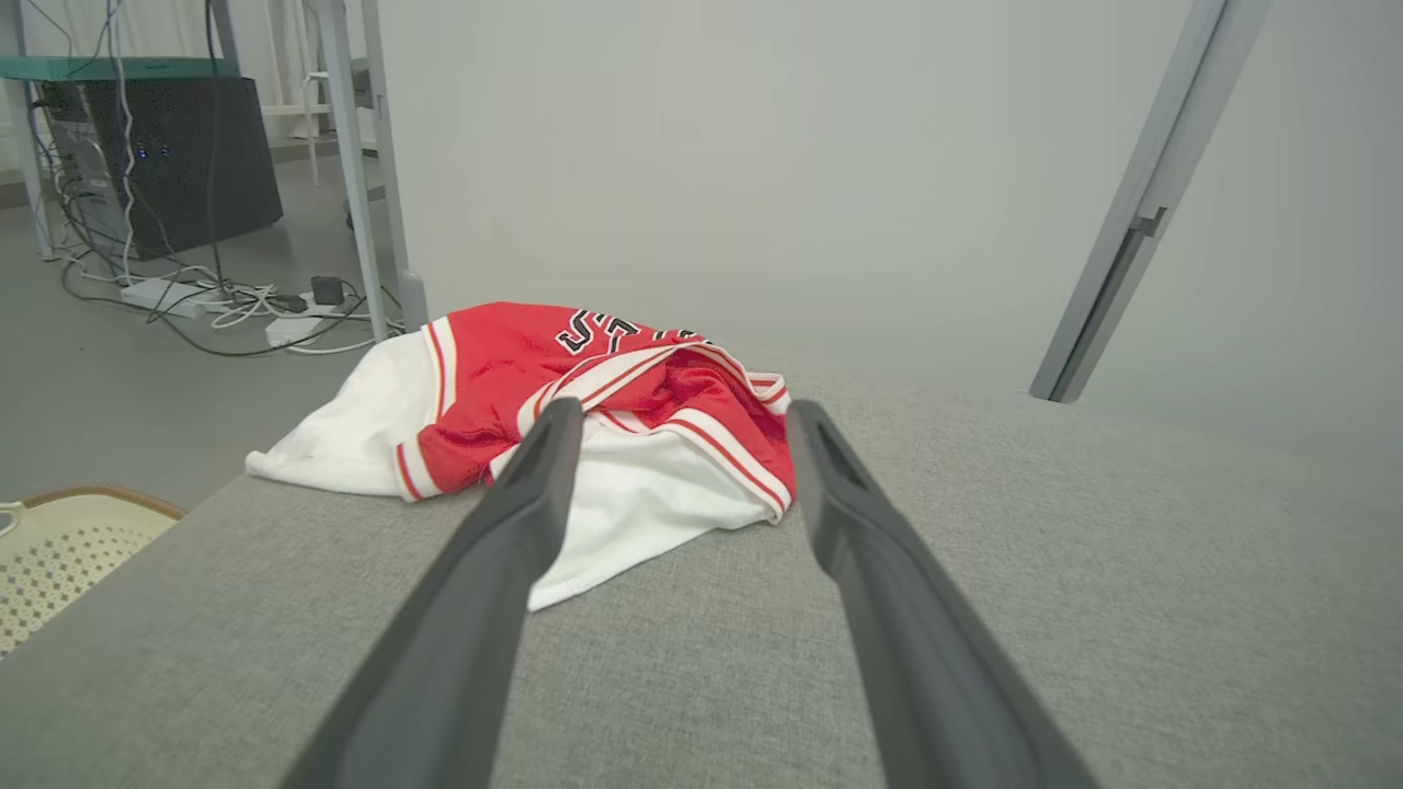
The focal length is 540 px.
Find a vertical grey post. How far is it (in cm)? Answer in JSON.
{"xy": [1215, 39], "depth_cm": 52.6}
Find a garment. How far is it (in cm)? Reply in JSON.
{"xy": [684, 475], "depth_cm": 26.2}
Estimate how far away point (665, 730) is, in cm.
18.9
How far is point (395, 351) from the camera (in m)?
0.36
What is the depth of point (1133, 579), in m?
0.26
